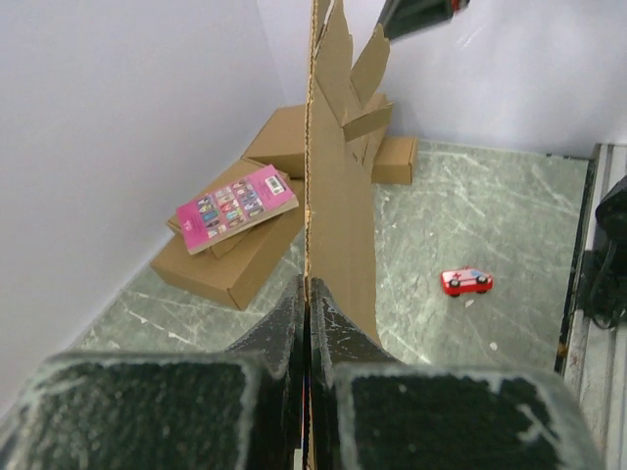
To reach the pink booklet, which way would the box at [395, 161] need to slide across the image, right or left?
=> left
In the robot's view, is the red toy ambulance narrower than 6 centimetres? Answer yes or no.
=> yes
Which horizontal direction does the red toy ambulance take toward the pink booklet in this image, right or left?
=> left
Looking at this image, is the cardboard at [245, 166] placed to the right or the left of the red toy ambulance?
=> left
